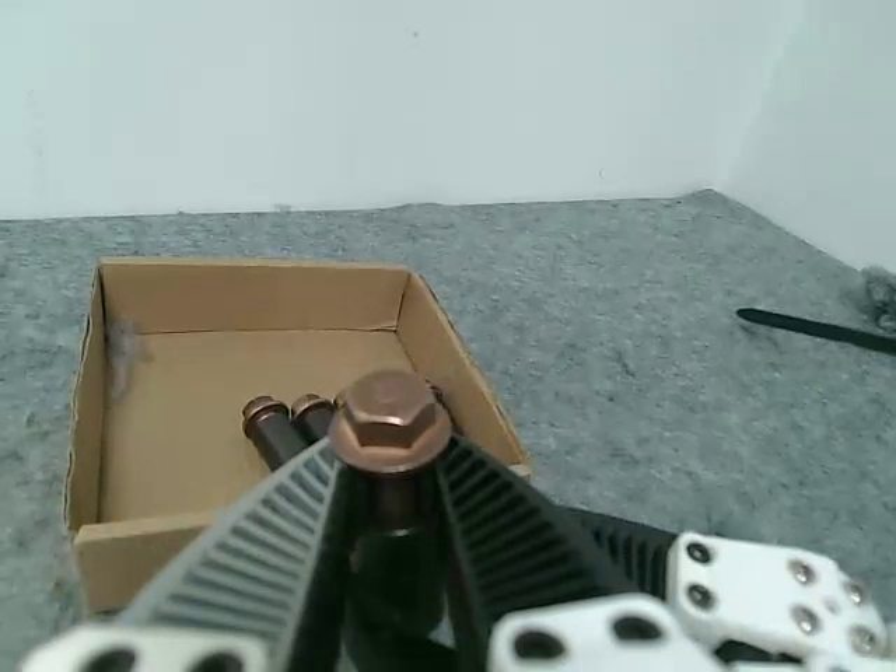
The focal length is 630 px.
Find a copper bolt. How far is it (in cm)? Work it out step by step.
Location: (389, 427)
Edge pixels: (339, 457), (432, 395)
Size in pixels = √((432 - 339)² + (457 - 395)²) = 112 px
True size ≈ 2.1 cm
Depth = focal length · true size / size in pixels = 630 · 2.1 / 112 = 11.8 cm
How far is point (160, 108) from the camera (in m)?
0.466
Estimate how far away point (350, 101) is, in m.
0.527
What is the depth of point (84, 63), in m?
0.427
